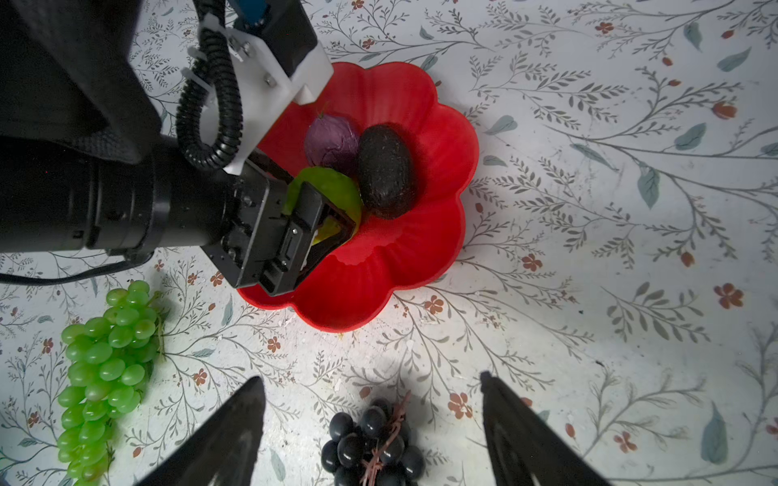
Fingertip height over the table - 0.16 m
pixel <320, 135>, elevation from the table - 0.05 m
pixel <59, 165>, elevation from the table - 0.20 m
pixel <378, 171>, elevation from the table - 0.05 m
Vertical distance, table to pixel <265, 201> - 0.14 m
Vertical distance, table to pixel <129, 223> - 0.17 m
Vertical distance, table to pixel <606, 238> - 0.00 m
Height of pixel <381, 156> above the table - 0.05 m
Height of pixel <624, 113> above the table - 0.00 m
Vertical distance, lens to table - 0.26 m
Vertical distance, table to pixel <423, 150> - 0.02 m
